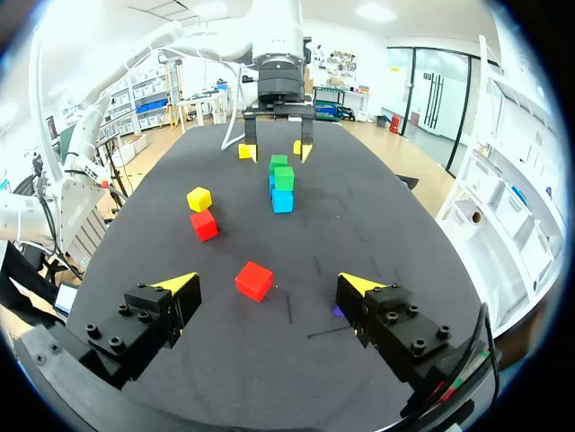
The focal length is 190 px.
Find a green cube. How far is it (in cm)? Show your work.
Pixel: (284, 175)
Endpoints: (284, 166), (284, 190)
Size in the image = 190 − 166 = 24 px
Physical size ≈ 4.0 cm
Distance from the camera = focal length × physical size ÷ size in the image = 190 × 4.0 ÷ 24 = 31.7 cm
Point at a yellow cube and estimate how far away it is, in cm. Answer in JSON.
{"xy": [200, 197], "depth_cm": 29.9}
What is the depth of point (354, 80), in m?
3.704
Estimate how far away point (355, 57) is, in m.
3.331
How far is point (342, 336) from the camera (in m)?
0.165
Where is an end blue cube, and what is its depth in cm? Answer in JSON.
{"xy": [282, 198], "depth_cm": 30.3}
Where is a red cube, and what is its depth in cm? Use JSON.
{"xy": [204, 224], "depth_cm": 25.2}
